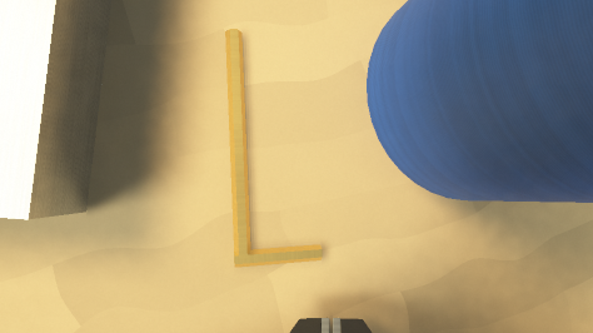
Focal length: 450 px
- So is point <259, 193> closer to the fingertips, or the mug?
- Point <259, 193>
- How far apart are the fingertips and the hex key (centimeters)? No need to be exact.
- Roughly 5 centimetres
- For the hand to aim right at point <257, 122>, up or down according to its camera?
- Up
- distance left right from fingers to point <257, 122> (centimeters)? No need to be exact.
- Left by 2 centimetres
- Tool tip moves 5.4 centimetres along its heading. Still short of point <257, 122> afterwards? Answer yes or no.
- No
